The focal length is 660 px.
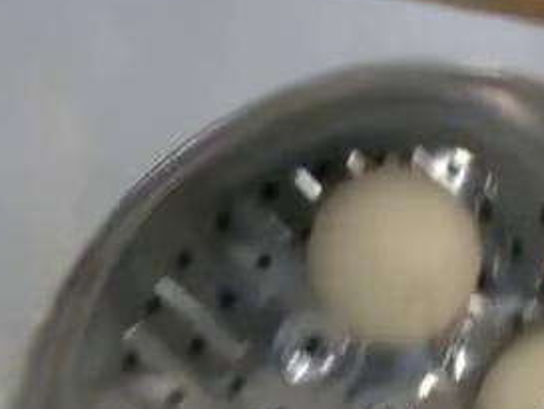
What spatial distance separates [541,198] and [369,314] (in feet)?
0.366

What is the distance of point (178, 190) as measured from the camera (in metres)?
0.278

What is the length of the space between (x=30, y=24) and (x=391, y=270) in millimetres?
278

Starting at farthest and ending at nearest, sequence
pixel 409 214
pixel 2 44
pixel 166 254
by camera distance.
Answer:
pixel 2 44 → pixel 166 254 → pixel 409 214

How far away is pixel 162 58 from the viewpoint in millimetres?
427

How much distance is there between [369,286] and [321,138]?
71 millimetres

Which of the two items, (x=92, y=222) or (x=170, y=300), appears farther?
(x=92, y=222)

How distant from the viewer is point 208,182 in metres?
0.280

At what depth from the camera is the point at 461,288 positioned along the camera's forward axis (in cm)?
25.6

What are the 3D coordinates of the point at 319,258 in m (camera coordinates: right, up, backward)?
(0.020, -0.022, -0.270)

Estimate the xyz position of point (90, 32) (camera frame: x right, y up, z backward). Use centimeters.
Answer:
(-10.4, 9.9, -42.1)

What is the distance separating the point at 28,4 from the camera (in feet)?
1.365

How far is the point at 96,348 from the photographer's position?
0.278 meters

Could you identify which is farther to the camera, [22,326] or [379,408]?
[22,326]

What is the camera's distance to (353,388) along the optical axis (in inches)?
11.51

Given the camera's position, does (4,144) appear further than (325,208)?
Yes

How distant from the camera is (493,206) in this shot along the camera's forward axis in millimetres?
300

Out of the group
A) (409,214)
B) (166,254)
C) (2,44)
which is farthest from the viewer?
(2,44)

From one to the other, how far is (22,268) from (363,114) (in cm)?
25.1

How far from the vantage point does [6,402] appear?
22.2 centimetres

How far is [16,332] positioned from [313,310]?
0.728ft

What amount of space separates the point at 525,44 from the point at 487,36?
30 mm

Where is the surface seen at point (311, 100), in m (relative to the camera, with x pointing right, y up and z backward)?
(0.014, 0.035, -0.228)
